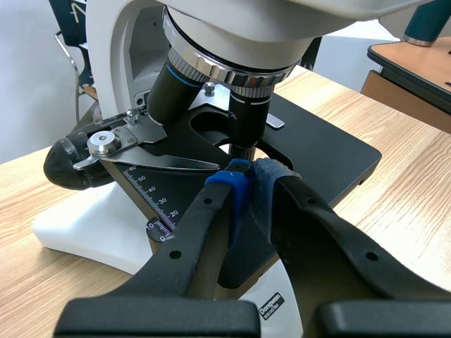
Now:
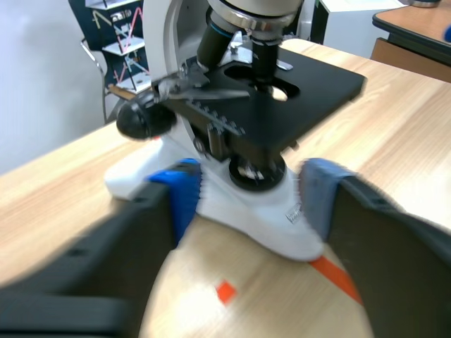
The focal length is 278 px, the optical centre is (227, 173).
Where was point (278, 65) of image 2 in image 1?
[267, 121]
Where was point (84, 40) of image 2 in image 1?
[60, 33]
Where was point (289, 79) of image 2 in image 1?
[278, 146]
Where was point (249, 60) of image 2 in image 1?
[227, 109]
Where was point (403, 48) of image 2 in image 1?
[395, 84]
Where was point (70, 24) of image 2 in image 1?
[46, 14]
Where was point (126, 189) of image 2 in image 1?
[59, 243]
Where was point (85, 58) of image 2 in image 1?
[59, 54]
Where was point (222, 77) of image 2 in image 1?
[185, 130]
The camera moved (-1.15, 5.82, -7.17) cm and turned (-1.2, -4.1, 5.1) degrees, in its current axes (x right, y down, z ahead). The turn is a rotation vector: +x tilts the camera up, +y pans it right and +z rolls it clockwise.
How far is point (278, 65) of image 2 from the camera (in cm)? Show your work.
Same point in image 1: (267, 121)
Lens distortion: small
Without the rotation = (267, 121) rotated by (1.2, 4.1, -5.1) degrees = (283, 110)
Shift in y = 110 − 65 = 45 px
Pixels from centre = 110 − 173 = -63 px
Depth = (focal length × move down − pixels from centre × move ahead) / shift = (278 × 5.82 − (-63) × (-7.17)) / 45 = (1617.96 − 451.71) / 45 = 1166.25 / 45 = 25.9 cm
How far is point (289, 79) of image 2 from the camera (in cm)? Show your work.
Same point in image 1: (278, 146)
Lens distortion: small
Without the rotation = (278, 146) rotated by (1.2, 4.1, -5.1) degrees = (296, 134)
Shift in y = 134 − 79 = 55 px
Pixels from centre = 134 − 173 = -39 px
Depth = (focal length × move down − pixels from centre × move ahead) / shift = (278 × 5.82 − (-39) × (-7.17)) / 55 = (1617.96 − 279.63) / 55 = 1338.33 / 55 = 24.3 cm
